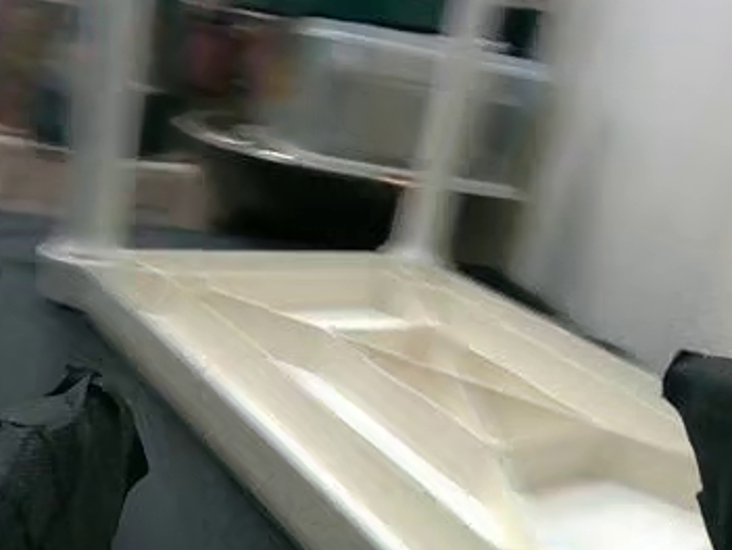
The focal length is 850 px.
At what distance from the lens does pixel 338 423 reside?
0.422m

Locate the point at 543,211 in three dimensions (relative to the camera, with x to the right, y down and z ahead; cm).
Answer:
(19.0, -6.7, 90.6)

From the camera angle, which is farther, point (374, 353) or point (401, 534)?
point (374, 353)

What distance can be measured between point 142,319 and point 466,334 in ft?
0.901

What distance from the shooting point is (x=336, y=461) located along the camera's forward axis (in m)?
0.390

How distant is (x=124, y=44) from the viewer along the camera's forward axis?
0.535m

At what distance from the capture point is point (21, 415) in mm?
83

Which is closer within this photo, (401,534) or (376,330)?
(401,534)

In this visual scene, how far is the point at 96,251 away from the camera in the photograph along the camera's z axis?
22.37 inches

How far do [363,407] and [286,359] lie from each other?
70 millimetres

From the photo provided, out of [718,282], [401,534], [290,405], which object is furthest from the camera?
[718,282]

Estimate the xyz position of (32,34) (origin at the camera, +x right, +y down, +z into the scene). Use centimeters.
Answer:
(-42.2, -30.5, 107.3)

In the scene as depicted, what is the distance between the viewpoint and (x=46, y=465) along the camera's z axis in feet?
0.252

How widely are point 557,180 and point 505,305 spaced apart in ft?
0.789

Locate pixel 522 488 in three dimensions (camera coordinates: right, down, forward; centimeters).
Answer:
(8.1, 10.9, 42.7)

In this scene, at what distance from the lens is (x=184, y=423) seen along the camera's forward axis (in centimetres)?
44.0

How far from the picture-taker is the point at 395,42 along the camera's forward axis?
2.767ft

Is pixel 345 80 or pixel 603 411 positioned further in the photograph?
pixel 345 80

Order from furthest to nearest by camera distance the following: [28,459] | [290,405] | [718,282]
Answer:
[718,282], [290,405], [28,459]

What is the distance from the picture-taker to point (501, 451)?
445mm

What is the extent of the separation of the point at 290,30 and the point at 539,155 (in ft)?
0.983

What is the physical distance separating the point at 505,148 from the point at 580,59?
117 mm

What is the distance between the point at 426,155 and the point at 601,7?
27.0cm
